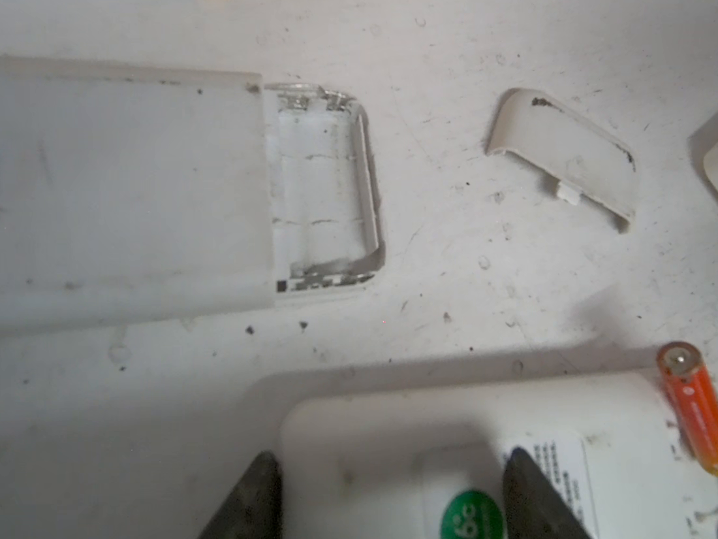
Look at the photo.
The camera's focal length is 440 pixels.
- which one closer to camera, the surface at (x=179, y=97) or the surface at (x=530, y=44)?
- The surface at (x=179, y=97).
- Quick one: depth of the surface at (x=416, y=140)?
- About 5.1 in.
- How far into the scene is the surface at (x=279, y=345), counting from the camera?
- About 4.4 in.
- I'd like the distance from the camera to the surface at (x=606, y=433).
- About 4.3 in.
